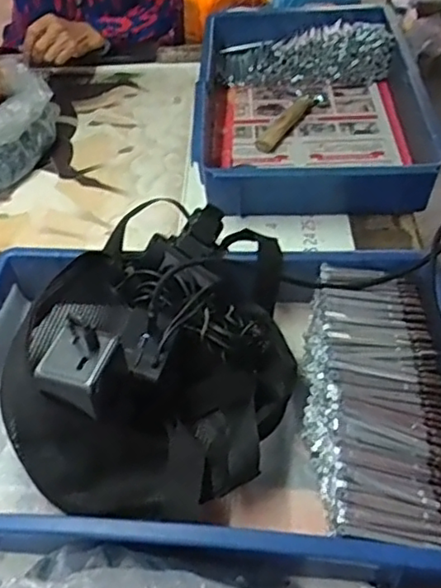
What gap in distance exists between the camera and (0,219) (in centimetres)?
76.6

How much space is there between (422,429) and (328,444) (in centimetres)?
6.9

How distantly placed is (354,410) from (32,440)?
0.858 ft

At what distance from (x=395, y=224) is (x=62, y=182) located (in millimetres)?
422

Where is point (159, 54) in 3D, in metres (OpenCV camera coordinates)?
(-0.101, -0.399, 1.023)

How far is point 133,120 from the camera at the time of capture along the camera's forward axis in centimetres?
90.4

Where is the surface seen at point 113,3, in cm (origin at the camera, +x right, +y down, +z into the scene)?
(-18.7, -51.0, 107.0)

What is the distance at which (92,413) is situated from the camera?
1.504 ft

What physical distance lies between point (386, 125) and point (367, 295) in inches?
15.22

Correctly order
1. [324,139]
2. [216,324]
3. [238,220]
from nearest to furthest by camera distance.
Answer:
[216,324]
[238,220]
[324,139]

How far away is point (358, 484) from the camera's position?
444 mm

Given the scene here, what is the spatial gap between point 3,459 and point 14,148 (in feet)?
1.384

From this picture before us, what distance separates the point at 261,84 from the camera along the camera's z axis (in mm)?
929

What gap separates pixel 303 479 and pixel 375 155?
46.0 cm

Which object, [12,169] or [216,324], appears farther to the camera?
[12,169]

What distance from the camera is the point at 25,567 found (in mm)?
497

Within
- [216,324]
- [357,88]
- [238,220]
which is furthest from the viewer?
[357,88]

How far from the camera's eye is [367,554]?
0.423 m

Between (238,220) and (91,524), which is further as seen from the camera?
(238,220)

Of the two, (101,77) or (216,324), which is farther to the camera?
(101,77)

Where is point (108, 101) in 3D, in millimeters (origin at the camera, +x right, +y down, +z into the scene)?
(-172, -296, 944)

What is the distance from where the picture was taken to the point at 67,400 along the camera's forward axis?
0.458m

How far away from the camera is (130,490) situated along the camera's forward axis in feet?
1.600
